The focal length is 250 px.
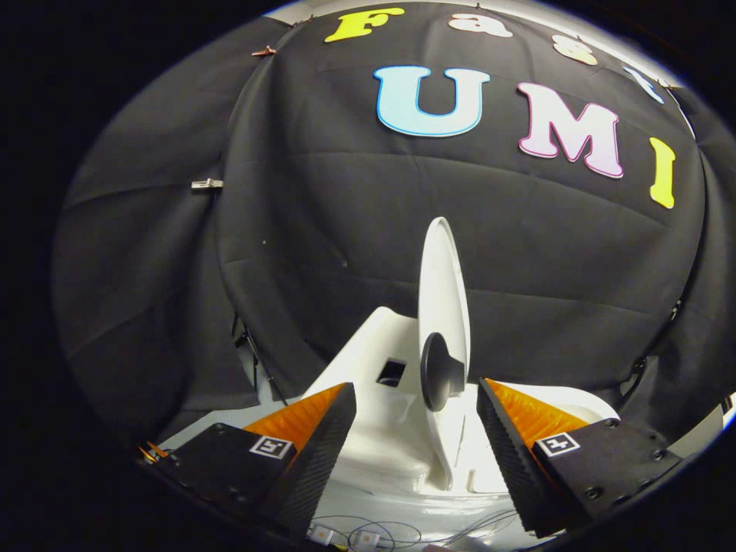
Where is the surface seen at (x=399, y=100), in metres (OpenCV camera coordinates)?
(0.051, -0.567, 0.534)

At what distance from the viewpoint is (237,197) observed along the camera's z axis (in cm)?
71.5

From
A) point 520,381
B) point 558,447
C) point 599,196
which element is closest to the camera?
point 558,447

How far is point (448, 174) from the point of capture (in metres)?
0.585

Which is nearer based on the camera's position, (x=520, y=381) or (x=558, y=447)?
(x=558, y=447)

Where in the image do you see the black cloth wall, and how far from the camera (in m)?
(290, 253), 0.791 m

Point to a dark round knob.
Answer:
(439, 372)

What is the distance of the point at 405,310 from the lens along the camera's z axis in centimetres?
74.7

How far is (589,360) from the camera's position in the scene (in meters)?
0.637

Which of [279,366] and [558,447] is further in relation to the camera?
[279,366]

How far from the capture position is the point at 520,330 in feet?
2.224

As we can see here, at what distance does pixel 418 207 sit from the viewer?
25.02 inches

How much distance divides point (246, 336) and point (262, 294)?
9.99 inches

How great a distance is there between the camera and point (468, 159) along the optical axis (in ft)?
1.823

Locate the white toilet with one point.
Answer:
[382,429]

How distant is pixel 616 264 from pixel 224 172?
1.340 metres

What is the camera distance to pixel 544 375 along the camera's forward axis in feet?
2.331

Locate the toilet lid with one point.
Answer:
[445,284]

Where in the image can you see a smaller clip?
[264, 52]

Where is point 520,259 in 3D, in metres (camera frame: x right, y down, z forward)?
(0.423, -0.058, 0.608)

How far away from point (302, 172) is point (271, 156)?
5.72 inches

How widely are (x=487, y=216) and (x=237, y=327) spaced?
1033 mm

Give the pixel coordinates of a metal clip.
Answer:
(206, 184)
